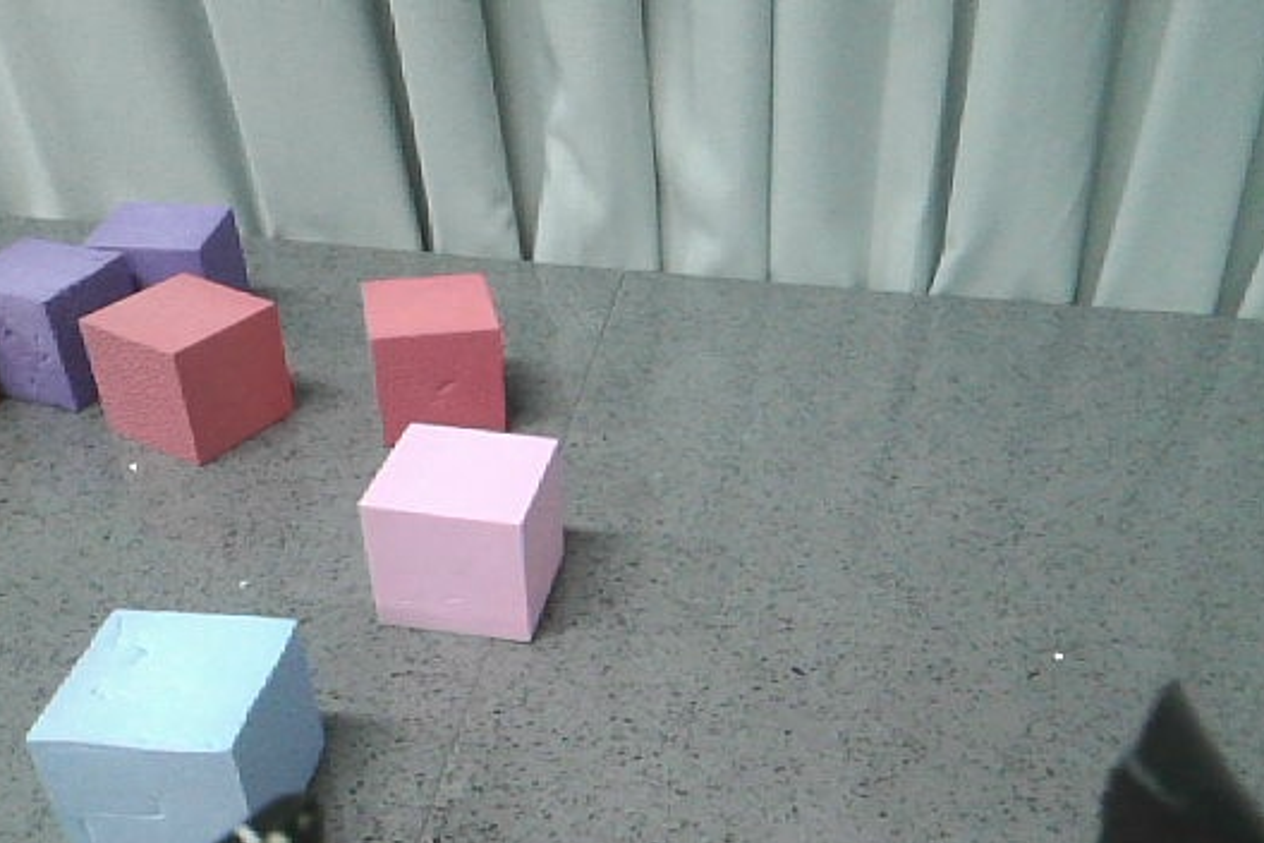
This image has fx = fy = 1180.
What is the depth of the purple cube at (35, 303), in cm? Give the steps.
True span ≈ 7.7 cm
Edges: (16, 395), (49, 243)
Apparent span = √((49 - 16)² + (395 - 243)²) = 156 px
Distance from the camera = focal length · true span / apparent span = 1180 · 7.7 / 156 = 58.2 cm
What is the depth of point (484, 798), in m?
0.410
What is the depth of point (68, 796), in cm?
36.0
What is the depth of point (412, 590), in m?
0.462
